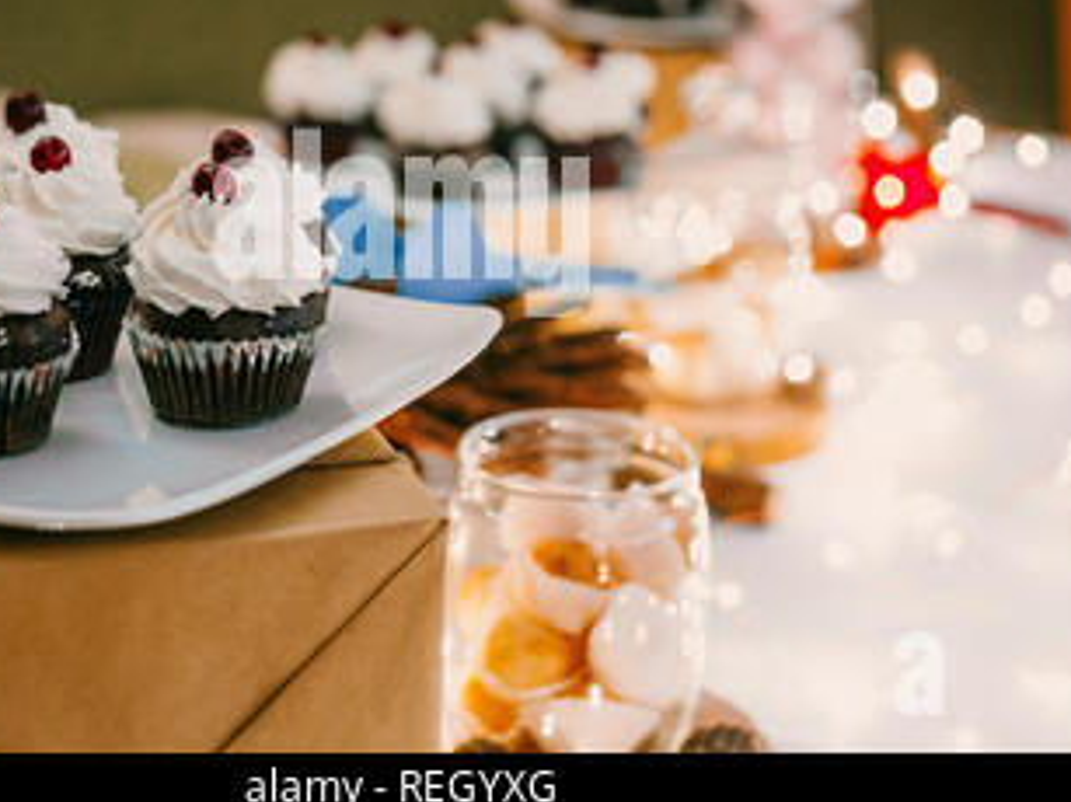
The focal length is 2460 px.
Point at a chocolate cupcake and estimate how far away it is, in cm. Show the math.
Position in the image: (228, 291)
Edge pixels: (211, 427), (249, 141)
Size in pixels = √((249 − 211)² + (427 − 141)²) = 289 px
True size ≈ 10.0 cm
Depth = focal length × true size ÷ size in pixels = 2460 × 10.0 ÷ 289 = 85.1 cm
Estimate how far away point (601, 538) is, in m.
0.834
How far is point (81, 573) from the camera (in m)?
0.720
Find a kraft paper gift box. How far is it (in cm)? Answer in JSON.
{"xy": [116, 622], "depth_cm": 72.3}
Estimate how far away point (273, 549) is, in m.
0.730
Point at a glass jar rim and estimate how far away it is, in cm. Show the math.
Position in the image: (573, 493)
Edge pixels: (458, 451), (699, 462)
Size in pixels = √((699 − 458)² + (462 − 451)²) = 241 px
True size ≈ 8.4 cm
Depth = focal length × true size ÷ size in pixels = 2460 × 8.4 ÷ 241 = 85.7 cm
